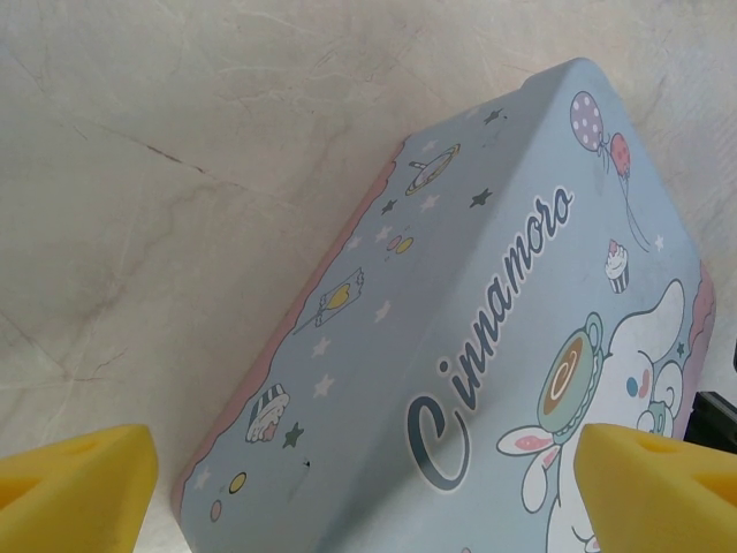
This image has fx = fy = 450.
### Calculate the distance from the spot at 20,123 to the pastel blue cartoon tin at 461,346.
about 0.124 meters

### Can you tell how far the spot at 104,129 is from the camera?
about 0.127 meters

### Give the depth of the pastel blue cartoon tin at 461,346 relative to the camera.
about 0.095 meters

### How far into the scene is the spot at 361,241, counting from the camera?
about 0.148 meters

### What's the distance to the spot at 20,123 from the camera position?
about 0.116 meters

